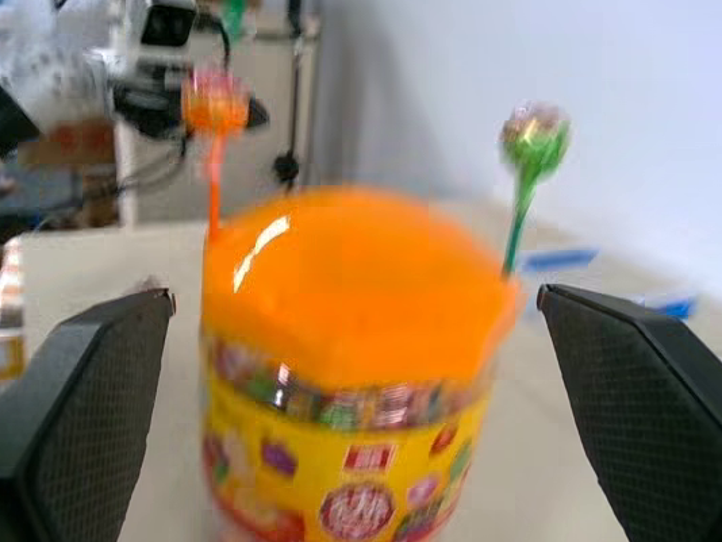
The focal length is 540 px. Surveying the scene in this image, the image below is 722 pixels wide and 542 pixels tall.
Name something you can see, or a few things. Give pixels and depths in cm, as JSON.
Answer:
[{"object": "jar", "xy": [349, 395], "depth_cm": 18.5}]

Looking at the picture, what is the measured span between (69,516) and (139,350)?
0.027 meters

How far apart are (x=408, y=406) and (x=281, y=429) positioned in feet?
0.157

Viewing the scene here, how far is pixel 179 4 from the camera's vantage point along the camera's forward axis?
384mm

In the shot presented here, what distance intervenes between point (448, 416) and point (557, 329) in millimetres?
110

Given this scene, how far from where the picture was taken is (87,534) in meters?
0.065

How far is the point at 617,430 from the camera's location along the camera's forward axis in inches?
3.09

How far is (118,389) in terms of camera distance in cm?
7.4

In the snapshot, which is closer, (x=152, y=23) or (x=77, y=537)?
(x=77, y=537)

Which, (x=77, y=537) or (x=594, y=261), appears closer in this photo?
(x=77, y=537)

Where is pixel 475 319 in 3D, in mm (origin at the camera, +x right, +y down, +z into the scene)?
(40, 17, 189)

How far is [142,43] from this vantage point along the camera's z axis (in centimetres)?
40.0

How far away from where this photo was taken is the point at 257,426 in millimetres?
199

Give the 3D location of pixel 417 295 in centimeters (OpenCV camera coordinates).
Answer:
(2.0, 0.9, 19.2)

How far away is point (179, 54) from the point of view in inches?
16.42

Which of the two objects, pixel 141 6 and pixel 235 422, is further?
pixel 141 6

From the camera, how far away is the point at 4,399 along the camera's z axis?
0.061 metres
